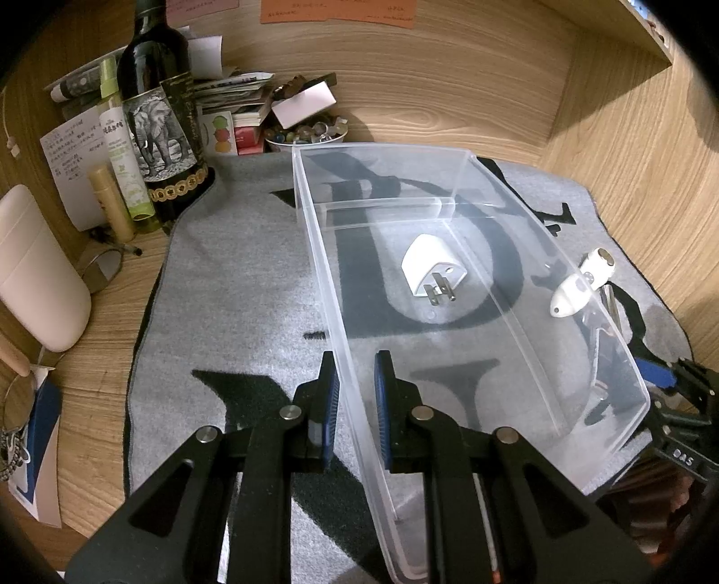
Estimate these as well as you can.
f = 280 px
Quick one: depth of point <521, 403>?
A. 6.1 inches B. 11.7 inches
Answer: A. 6.1 inches
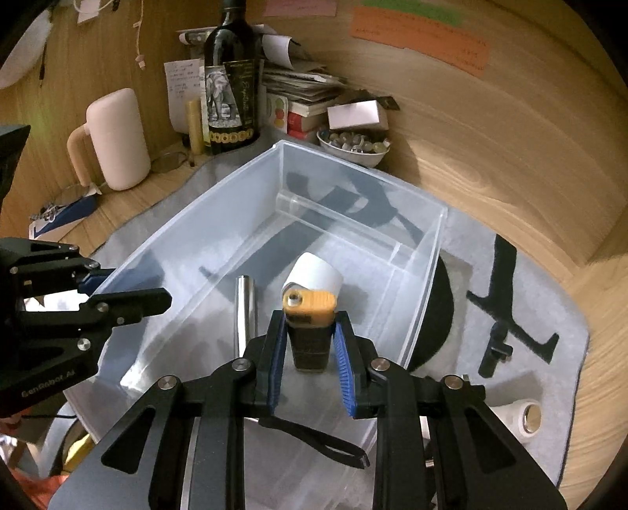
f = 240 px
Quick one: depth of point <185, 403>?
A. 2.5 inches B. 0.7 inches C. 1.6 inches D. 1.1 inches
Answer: A. 2.5 inches
